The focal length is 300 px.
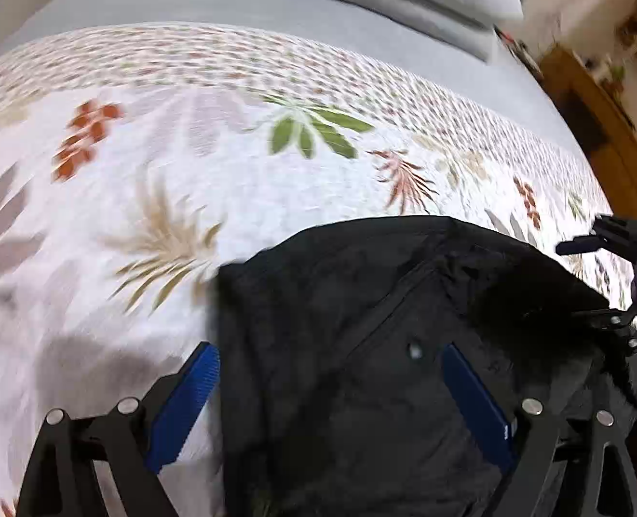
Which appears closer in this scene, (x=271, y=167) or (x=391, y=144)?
(x=271, y=167)

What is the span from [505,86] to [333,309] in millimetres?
846

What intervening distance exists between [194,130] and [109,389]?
0.21 m

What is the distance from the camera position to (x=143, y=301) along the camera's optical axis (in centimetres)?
16.1

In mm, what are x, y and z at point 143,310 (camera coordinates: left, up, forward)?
(109, -31, 159)

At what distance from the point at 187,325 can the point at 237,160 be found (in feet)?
0.45

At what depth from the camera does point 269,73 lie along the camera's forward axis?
0.29 m

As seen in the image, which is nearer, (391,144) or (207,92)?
(207,92)

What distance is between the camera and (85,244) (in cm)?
15.6

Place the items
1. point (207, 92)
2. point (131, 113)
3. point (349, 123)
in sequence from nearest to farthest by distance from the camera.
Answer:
1. point (131, 113)
2. point (207, 92)
3. point (349, 123)

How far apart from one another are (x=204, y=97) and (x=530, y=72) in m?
1.96

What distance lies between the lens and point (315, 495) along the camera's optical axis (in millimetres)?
141

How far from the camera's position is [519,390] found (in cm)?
22.5

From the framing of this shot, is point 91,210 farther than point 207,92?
No

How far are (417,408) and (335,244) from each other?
0.13m

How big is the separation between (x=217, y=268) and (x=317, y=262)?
0.07 metres

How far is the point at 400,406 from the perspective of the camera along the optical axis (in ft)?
0.60

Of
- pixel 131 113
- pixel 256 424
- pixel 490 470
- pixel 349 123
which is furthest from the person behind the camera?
pixel 349 123

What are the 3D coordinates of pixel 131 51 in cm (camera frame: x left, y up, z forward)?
(22.6, 24.9, 23.6)

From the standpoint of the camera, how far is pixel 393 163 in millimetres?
300

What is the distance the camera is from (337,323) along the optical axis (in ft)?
0.62

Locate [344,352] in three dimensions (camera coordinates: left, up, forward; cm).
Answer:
(-1.6, -6.0, 18.4)

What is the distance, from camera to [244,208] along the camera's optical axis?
21.3cm
